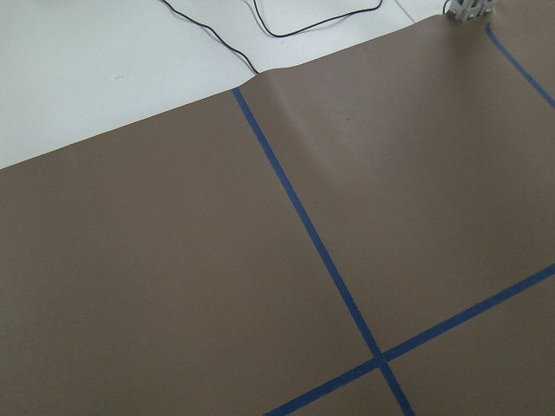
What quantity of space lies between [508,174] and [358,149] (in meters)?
0.19

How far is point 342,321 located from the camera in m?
0.44

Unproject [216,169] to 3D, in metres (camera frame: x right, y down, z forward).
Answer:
(-0.079, -0.052, 0.515)

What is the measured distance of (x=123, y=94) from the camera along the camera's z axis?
0.69m

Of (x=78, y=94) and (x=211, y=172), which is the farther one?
(x=78, y=94)

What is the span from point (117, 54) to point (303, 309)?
0.59 metres

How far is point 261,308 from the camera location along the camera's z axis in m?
0.44

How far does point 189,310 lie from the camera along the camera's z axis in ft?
1.44

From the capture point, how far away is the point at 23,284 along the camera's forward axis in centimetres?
45.0

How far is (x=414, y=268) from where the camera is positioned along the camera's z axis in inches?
18.14

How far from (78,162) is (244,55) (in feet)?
1.21

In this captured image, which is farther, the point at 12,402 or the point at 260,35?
the point at 260,35

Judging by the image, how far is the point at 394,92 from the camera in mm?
569

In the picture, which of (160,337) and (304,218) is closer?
(160,337)

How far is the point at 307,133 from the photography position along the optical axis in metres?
0.54

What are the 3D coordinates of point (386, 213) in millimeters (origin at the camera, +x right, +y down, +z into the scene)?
(132, 4, 490)

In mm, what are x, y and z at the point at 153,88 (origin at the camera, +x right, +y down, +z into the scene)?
(-217, -212, 701)

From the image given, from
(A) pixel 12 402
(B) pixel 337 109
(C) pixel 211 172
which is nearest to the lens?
(A) pixel 12 402

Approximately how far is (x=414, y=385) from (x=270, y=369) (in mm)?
148

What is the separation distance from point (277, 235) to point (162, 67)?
0.43 meters

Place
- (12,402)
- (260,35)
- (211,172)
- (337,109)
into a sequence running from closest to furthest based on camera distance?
(12,402), (211,172), (337,109), (260,35)

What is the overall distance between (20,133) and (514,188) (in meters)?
0.74

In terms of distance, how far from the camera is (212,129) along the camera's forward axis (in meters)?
0.54
